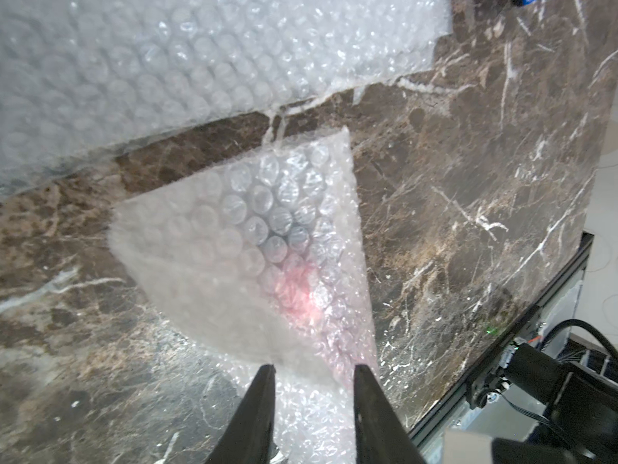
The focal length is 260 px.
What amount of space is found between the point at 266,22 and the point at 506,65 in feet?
0.76

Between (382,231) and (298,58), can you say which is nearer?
(298,58)

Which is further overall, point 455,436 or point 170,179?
point 170,179

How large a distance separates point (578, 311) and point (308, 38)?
0.83m

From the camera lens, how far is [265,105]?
14.0cm

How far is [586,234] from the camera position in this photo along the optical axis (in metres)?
0.52

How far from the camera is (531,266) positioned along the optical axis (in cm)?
39.3

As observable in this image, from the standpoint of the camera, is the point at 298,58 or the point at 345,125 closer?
the point at 298,58

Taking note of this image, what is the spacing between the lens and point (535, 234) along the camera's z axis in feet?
1.20

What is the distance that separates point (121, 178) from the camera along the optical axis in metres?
0.12

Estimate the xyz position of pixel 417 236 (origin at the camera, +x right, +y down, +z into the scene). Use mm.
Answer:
(99, 4, 235)

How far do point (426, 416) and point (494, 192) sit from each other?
0.29m

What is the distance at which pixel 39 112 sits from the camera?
99 mm

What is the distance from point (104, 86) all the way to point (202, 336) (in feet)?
0.40

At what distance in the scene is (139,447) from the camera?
158 millimetres

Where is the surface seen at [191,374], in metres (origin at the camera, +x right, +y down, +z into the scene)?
(-0.073, 0.083, 0.162)

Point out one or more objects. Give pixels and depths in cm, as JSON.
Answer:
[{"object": "flat bubble wrap sheet", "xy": [146, 60], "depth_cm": 10.9}]

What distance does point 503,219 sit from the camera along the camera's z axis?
1.011 ft
